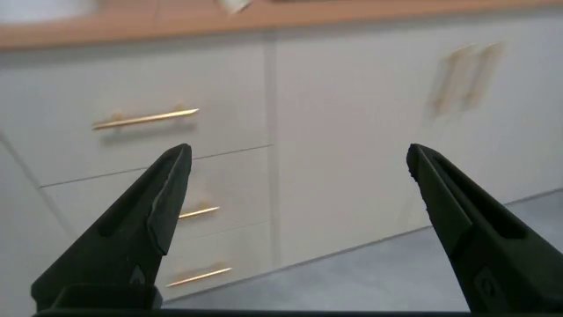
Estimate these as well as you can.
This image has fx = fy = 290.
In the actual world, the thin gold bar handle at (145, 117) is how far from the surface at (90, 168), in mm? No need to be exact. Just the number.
137
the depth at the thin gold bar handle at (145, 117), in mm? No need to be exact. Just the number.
445
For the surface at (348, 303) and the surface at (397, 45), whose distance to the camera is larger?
surface at (348, 303)
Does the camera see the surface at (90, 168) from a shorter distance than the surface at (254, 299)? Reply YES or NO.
YES.
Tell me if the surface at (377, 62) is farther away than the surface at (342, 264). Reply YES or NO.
NO.
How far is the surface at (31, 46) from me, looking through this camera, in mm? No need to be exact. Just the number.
355
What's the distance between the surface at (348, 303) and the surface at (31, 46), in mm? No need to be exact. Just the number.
937
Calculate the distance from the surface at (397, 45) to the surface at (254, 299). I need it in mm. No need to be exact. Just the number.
799
